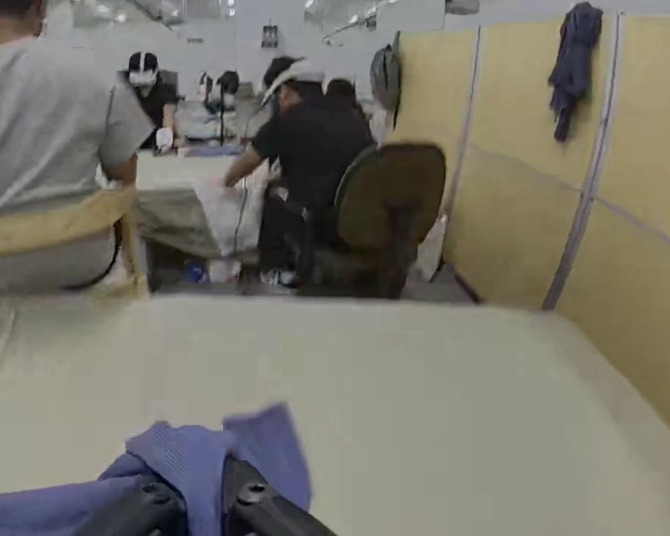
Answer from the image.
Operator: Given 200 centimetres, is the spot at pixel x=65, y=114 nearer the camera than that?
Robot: Yes.
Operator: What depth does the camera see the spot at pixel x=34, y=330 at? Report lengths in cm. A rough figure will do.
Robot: 67
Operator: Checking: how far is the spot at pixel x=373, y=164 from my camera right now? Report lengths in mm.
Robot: 1244
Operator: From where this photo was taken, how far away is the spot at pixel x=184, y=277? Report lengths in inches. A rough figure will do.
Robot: 75
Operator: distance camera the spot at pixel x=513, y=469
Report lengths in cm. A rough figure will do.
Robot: 55
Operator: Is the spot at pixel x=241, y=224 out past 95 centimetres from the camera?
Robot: Yes.
